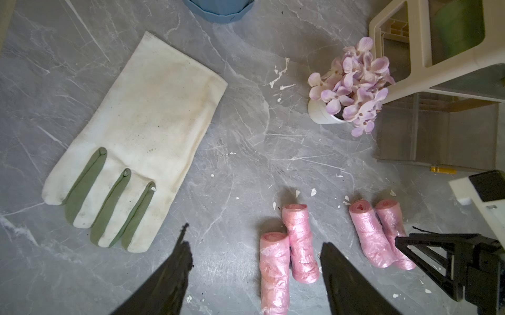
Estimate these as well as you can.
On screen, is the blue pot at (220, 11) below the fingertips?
No.

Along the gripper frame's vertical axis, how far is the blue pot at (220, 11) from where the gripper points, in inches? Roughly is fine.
It's 6 in up.

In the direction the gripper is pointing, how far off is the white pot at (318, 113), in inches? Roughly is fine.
Still 8 in.

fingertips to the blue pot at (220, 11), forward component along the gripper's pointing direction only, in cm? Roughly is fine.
25 cm ahead.

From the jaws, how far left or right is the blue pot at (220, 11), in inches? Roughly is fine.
2 in to the left, roughly.

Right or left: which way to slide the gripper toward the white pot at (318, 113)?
For the white pot at (318, 113), it's right.

